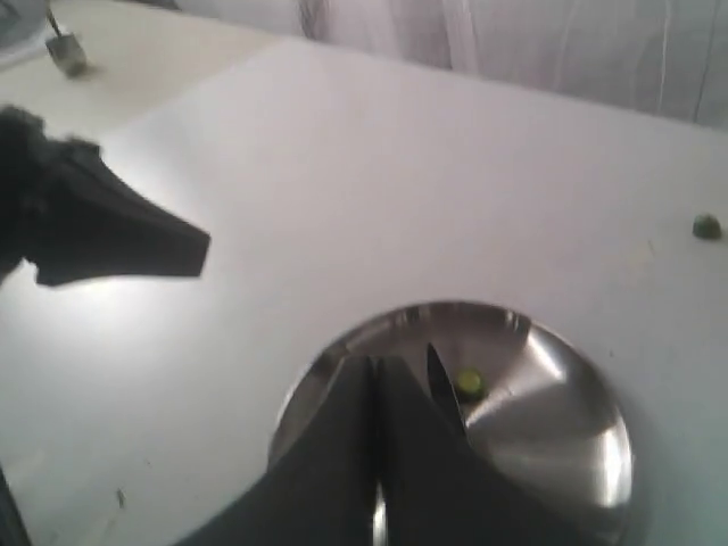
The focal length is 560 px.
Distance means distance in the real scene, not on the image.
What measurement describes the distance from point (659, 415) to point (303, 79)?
88.3 centimetres

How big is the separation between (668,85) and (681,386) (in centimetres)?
43.4

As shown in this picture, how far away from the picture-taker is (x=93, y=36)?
1.600 m

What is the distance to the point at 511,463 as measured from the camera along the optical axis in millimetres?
400

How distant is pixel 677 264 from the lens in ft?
1.774

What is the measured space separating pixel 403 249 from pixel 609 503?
1.072 feet

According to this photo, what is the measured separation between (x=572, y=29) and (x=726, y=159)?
0.266 m

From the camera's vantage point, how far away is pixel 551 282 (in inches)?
21.49

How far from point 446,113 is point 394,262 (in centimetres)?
35.0

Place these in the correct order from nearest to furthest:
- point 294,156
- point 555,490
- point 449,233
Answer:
point 555,490 → point 449,233 → point 294,156

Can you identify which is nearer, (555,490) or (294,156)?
(555,490)

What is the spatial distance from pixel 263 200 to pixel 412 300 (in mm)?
301

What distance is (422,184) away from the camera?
28.36 inches

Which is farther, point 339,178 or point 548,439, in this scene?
point 339,178

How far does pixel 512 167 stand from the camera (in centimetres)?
71.3

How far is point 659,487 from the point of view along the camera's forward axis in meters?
0.385

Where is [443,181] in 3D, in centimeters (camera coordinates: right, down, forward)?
(10.3, -8.4, 71.9)

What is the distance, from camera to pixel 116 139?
102.5 centimetres

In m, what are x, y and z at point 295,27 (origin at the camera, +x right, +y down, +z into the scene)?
(-0.152, -0.495, 1.272)

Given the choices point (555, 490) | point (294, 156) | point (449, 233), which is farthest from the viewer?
point (294, 156)

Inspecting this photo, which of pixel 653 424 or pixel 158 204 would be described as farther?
pixel 158 204

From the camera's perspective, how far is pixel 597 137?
730 mm

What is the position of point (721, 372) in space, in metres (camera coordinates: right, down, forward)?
(0.281, 0.098, 0.443)
